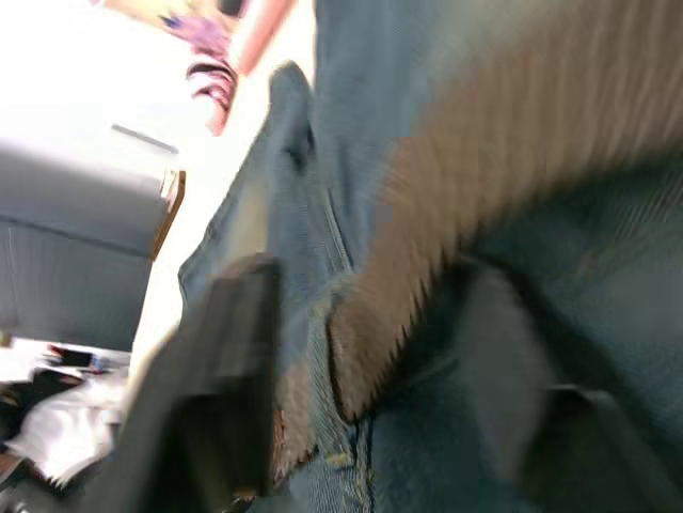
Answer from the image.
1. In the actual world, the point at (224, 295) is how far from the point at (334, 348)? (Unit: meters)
0.045 m
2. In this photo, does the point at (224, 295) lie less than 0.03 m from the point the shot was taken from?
no
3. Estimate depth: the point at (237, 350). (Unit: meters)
0.062 m
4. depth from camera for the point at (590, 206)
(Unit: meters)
0.076 m
